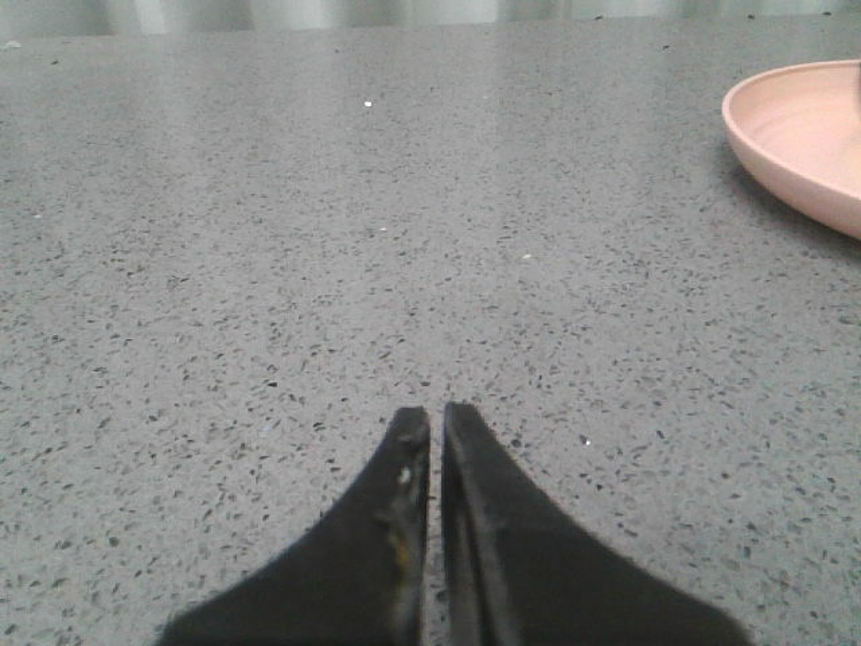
Operator: What's the approach distance from the fingertips to the plate located at x=790, y=117, in centimetres?
Robot: 25.8 centimeters or so.
Operator: To get my fingers lined up with the plate located at x=790, y=117, which way and how far do I move sideways, in centimetres?
Robot: 19.0 centimeters to the right, more or less.
Operator: In the wrist-mounted camera's frame, is an up or a down shift needed to point at the plate located at x=790, y=117?
Robot: I'd say up.
